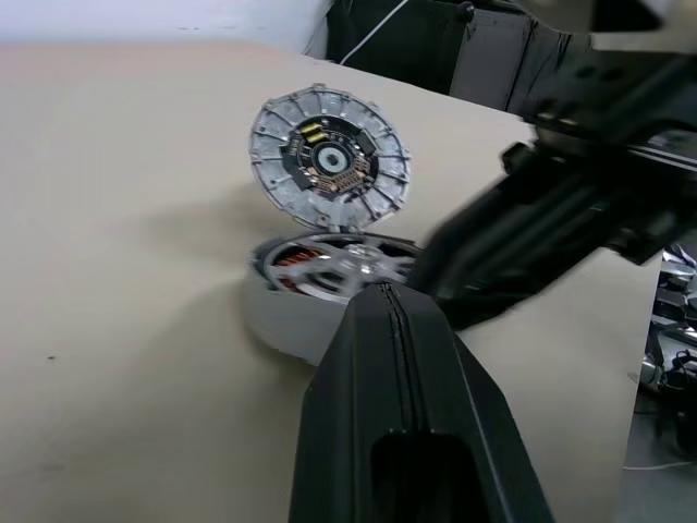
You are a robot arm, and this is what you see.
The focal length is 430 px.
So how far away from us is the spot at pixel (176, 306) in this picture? 18.8 cm.
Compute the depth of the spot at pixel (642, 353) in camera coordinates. 20.9 cm.
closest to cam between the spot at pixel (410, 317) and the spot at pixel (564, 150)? The spot at pixel (410, 317).
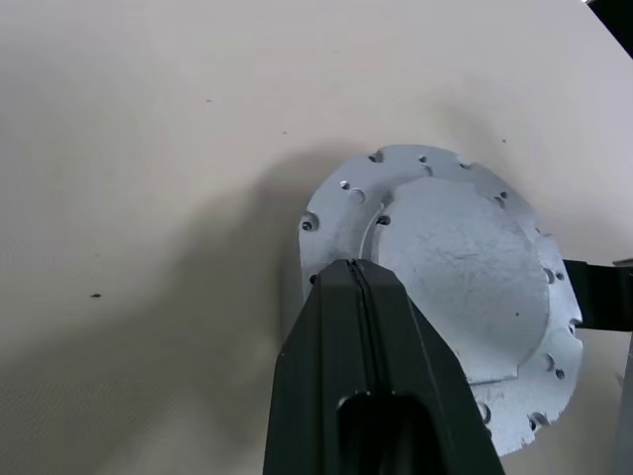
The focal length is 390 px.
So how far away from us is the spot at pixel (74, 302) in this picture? 9.9 cm.
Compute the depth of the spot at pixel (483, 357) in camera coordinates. 10.6 cm.
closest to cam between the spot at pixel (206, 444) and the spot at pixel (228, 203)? The spot at pixel (206, 444).
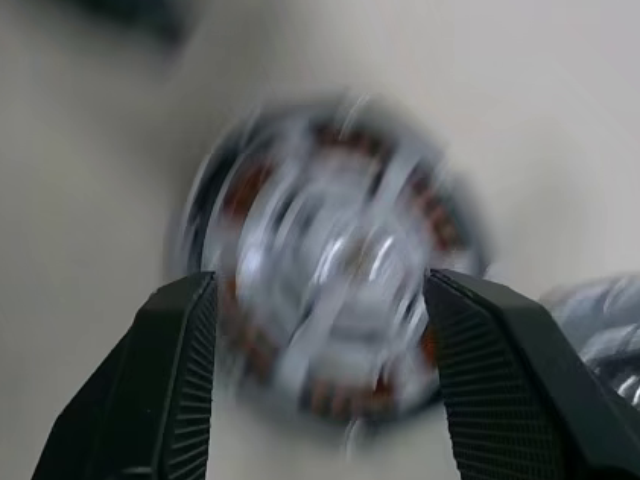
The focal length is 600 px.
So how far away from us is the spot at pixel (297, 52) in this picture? 19.0 cm.
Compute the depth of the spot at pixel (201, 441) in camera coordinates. 7.6 cm.
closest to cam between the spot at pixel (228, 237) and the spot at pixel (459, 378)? The spot at pixel (459, 378).
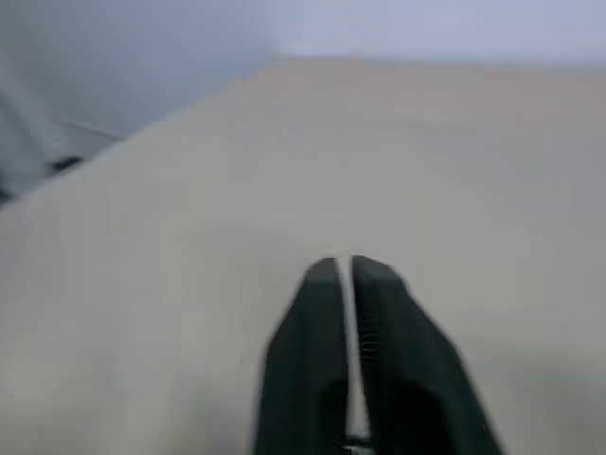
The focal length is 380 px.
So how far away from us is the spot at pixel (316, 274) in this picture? 8.3 cm.
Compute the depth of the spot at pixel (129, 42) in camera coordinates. 90.9 cm.
